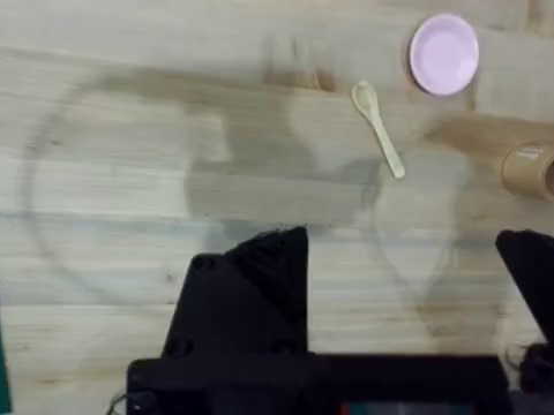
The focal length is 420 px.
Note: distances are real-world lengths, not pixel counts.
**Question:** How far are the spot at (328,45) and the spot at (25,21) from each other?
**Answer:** 26.0 centimetres.

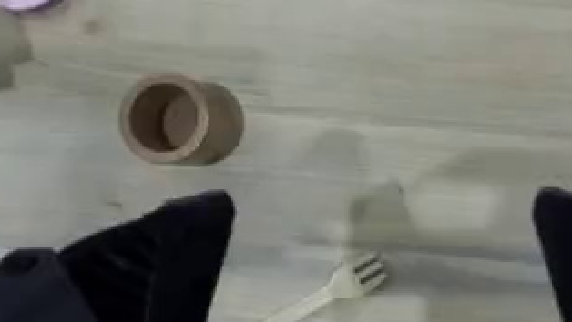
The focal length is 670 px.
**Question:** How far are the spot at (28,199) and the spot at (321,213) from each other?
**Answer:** 21.3 centimetres.

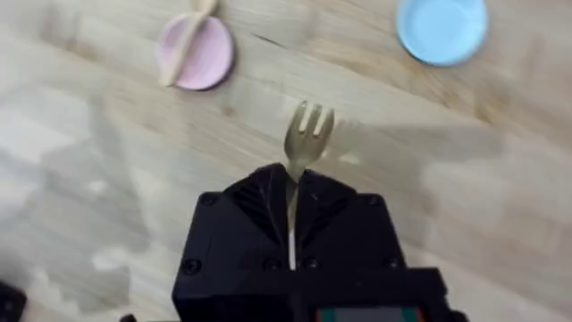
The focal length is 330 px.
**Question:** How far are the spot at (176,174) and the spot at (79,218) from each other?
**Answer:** 12.9 centimetres.

